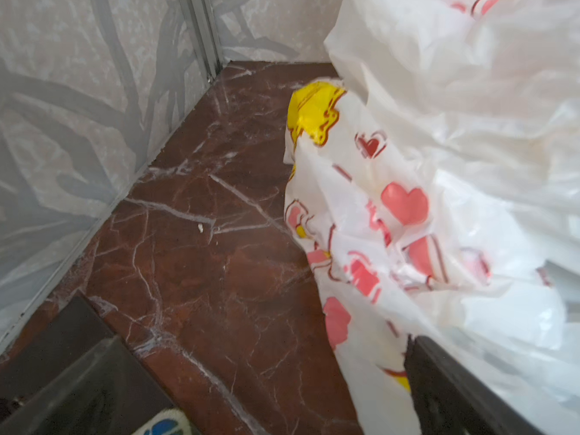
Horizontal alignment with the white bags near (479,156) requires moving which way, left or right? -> Right
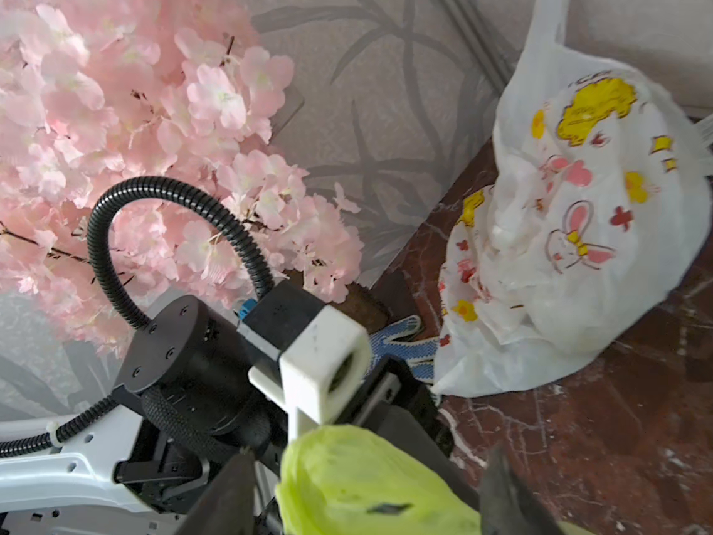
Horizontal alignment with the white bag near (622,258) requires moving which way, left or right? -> Right
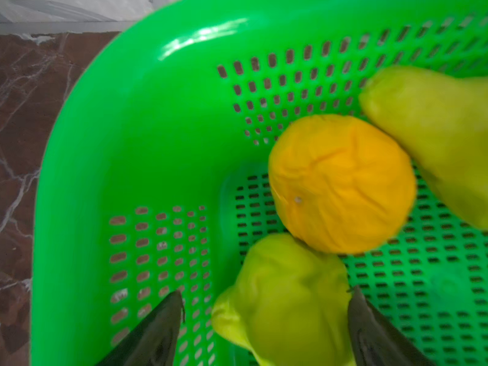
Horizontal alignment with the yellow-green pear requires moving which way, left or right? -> Right
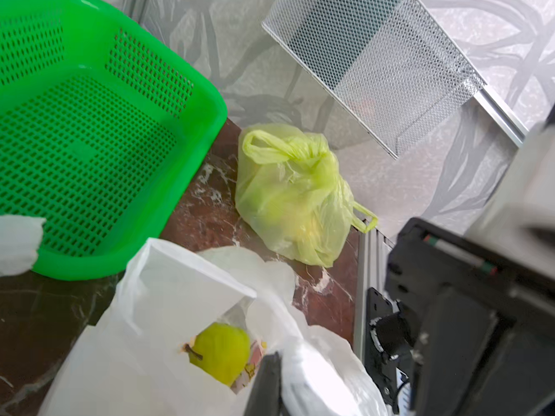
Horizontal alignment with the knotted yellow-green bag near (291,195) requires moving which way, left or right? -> Right
